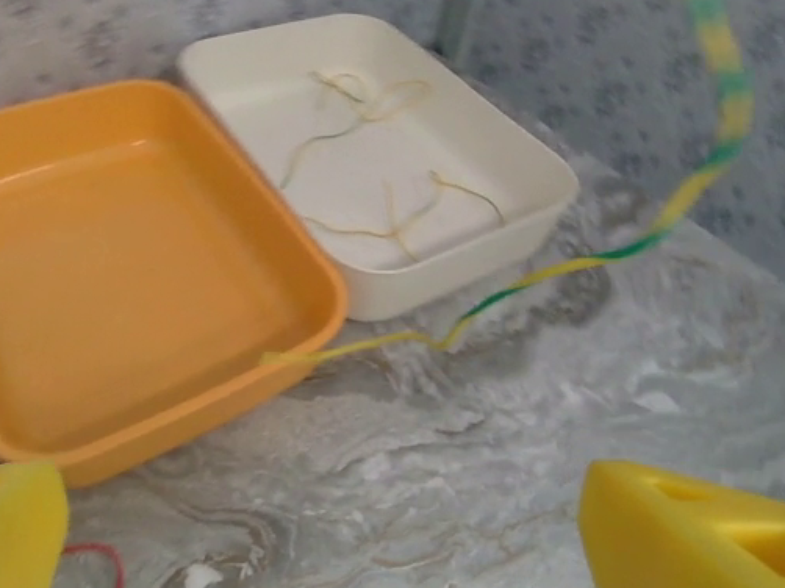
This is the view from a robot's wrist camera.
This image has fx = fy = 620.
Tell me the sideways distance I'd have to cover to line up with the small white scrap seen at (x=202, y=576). left by 6.9 centimeters
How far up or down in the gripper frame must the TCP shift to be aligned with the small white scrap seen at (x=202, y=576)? down by 25.2 centimeters
